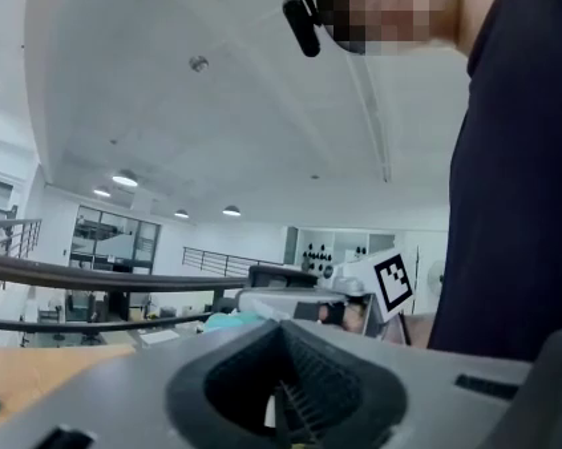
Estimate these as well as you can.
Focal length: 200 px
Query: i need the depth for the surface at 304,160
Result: 414.7 centimetres
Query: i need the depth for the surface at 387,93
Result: 231.8 centimetres
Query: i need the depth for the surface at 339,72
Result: 215.1 centimetres
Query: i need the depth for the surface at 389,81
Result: 212.3 centimetres
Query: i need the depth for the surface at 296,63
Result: 208.4 centimetres
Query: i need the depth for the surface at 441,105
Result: 225.2 centimetres
